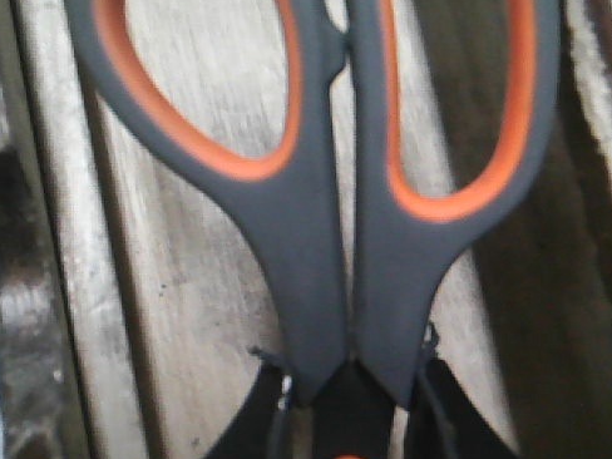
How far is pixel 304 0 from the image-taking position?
90 millimetres

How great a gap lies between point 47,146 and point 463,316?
0.121 m

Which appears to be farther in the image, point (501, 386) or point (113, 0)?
point (501, 386)

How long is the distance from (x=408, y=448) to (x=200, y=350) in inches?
2.85

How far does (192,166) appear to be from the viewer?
0.101 metres

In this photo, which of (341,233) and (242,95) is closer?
(341,233)

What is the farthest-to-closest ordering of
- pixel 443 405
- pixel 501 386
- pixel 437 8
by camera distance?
pixel 437 8 > pixel 501 386 > pixel 443 405

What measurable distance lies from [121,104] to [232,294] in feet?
0.258

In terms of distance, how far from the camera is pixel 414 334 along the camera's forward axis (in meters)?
0.110

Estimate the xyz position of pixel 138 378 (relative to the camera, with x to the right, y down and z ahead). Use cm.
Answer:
(-4.1, 3.7, 15.4)

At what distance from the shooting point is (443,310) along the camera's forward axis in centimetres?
18.4

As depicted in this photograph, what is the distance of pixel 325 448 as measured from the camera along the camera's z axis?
0.380ft

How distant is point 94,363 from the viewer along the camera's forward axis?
0.418ft

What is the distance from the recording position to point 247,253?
169 millimetres

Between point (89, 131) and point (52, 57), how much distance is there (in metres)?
0.017

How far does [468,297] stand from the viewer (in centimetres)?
18.4

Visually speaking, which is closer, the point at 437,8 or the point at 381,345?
the point at 381,345

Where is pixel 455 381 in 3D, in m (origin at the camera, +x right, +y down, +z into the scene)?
(0.025, 0.026, 0.102)

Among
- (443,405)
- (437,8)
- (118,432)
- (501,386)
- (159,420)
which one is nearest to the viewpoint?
(443,405)

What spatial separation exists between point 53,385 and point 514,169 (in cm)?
8.4

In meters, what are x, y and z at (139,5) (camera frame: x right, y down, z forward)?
(-0.046, -0.062, 0.176)

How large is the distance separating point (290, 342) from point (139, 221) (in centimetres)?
6.9

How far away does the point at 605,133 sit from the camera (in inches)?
4.45
